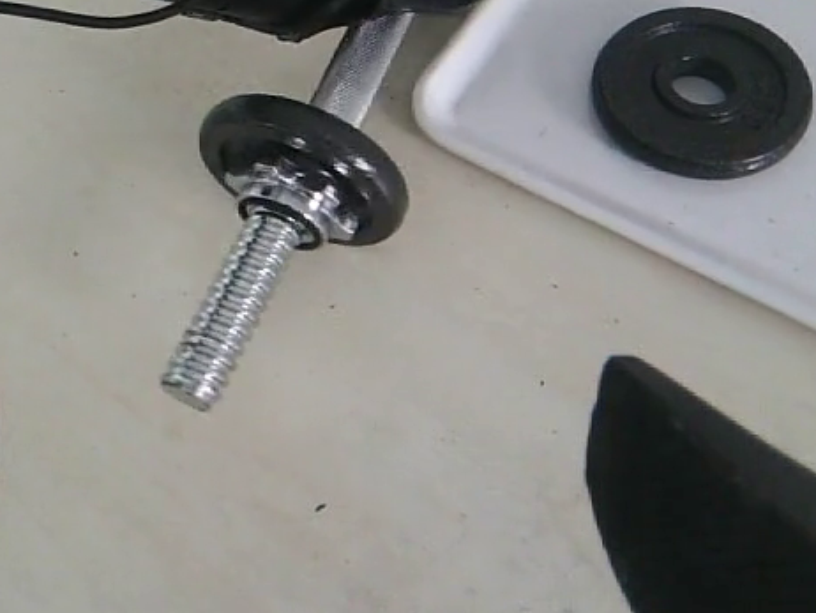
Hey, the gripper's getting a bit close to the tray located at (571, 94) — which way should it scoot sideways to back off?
Left
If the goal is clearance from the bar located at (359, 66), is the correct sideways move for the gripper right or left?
Left
